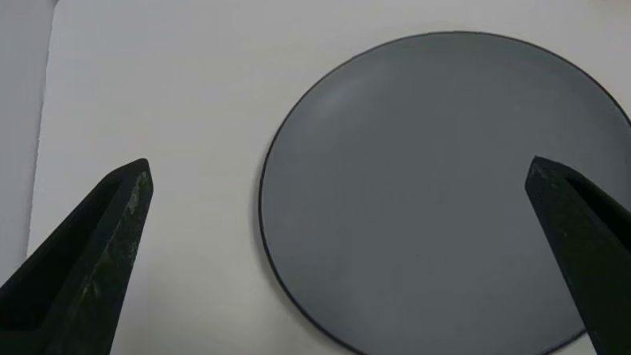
Q: Give the depth of the counter at pixel (173, 42) relative to the camera. Roughly is fine.
A: ~46 cm
Q: Could you estimate how far the gray plate at pixel (429, 138) is from the camera? Roughly is fine.
A: ~34 cm
Q: Tell me which of the spot at (623, 51) and the spot at (215, 76) sits nearer to the lens.
A: the spot at (623, 51)
Q: Estimate the real-world distance between the spot at (412, 15) and the gray plate at pixel (429, 138). Roughly is fine.
A: ~12 cm
Q: Report the depth value at the spot at (441, 25). Roughly is fine.
A: ~39 cm
Q: Give me the range from the camera to the spot at (412, 15). Roughly is fine.
A: ~40 cm
Q: I need the actual distance from the spot at (47, 161) to the counter at pixel (173, 42), not the on-screen one. Roughly is fine.
A: ~15 cm
Q: From the camera's point of view, is the spot at (47, 161) more than 94 cm away? Answer yes or no.
A: no
